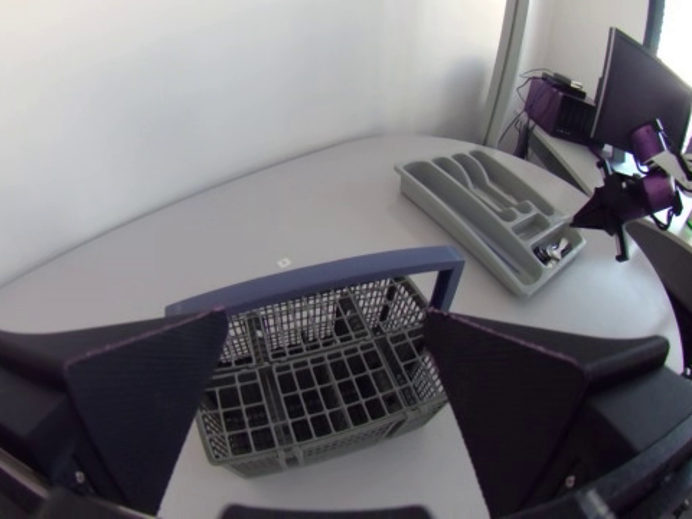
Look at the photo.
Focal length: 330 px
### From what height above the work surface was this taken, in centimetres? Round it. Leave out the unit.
36

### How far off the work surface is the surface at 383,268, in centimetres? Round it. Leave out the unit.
22

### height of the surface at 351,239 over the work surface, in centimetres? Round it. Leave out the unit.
0

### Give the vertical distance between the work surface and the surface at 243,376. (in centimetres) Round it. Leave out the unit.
12

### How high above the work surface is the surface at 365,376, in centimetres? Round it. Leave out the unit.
12

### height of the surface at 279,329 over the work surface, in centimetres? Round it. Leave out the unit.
12

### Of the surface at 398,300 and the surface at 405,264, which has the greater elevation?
surface at 405,264

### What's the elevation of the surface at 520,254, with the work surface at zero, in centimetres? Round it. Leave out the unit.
3

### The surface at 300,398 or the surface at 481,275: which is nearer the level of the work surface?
surface at 481,275

